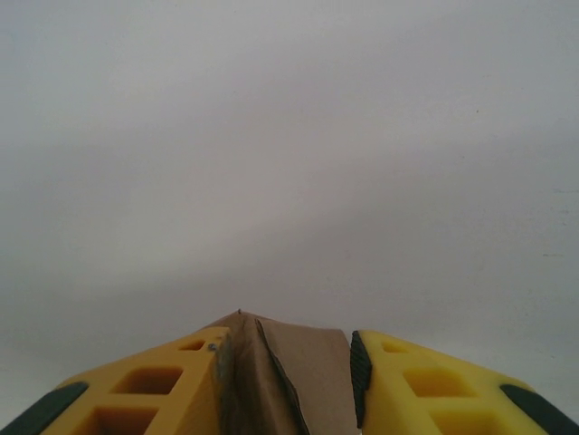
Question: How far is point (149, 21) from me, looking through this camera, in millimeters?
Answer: About 332 mm.

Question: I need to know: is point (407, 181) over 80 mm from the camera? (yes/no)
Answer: Yes.

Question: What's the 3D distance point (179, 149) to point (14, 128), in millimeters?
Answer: They're about 216 mm apart.

